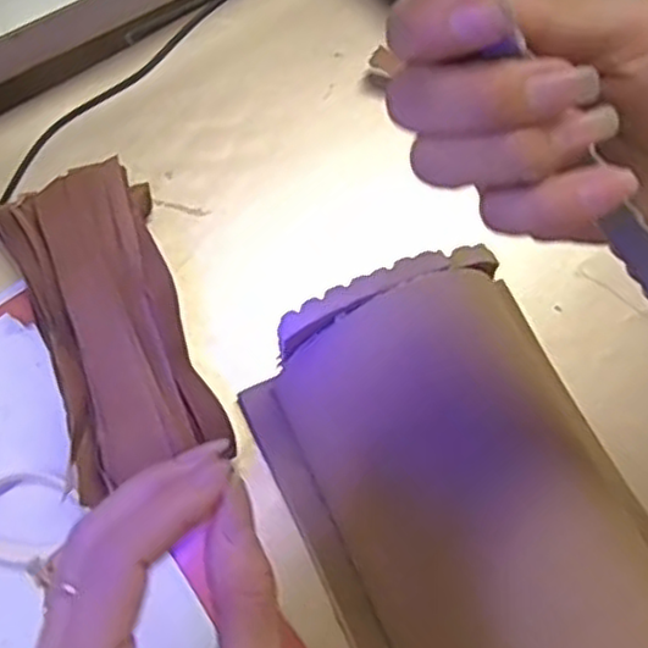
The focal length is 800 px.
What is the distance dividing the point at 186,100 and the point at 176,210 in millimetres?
82

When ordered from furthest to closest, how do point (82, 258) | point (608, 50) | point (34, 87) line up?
point (34, 87) > point (82, 258) > point (608, 50)

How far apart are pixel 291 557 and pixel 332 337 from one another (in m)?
0.127

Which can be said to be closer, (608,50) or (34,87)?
(608,50)

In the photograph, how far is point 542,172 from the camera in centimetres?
20.8

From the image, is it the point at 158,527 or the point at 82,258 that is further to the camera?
the point at 82,258

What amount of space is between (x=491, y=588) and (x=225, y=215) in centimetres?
25.1

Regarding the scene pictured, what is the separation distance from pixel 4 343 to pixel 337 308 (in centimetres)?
19.9

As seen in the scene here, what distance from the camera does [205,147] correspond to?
19.58 inches

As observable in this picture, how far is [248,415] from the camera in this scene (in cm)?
44.1

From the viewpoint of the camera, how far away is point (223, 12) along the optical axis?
53.2 cm

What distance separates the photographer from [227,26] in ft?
1.737

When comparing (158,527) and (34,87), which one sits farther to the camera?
(34,87)

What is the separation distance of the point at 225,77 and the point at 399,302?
0.796 feet

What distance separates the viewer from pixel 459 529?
345 millimetres

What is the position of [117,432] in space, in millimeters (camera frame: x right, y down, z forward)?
(-99, 51, 385)

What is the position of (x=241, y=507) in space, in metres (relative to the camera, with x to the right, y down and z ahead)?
(-0.025, 0.053, 0.243)

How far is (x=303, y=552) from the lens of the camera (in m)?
0.428

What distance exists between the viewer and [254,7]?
0.535 meters

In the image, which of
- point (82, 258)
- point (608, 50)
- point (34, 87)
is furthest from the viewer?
point (34, 87)

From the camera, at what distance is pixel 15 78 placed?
49.5 cm

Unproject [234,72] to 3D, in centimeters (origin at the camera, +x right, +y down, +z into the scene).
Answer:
(-5.9, -16.8, 51.7)

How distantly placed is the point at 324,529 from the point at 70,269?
0.184 meters
